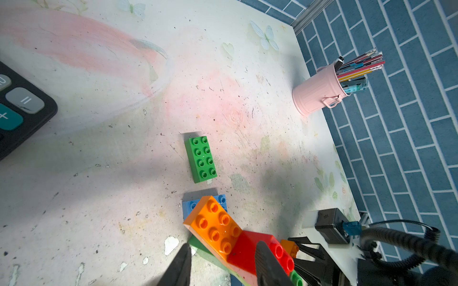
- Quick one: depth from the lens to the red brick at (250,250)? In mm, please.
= 135
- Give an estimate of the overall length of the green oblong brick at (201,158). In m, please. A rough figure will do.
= 0.06
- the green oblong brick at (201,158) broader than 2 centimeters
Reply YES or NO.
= YES.
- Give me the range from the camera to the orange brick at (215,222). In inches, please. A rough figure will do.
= 6
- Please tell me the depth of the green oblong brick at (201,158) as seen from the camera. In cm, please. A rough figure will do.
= 24
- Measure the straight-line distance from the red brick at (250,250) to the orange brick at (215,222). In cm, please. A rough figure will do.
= 4
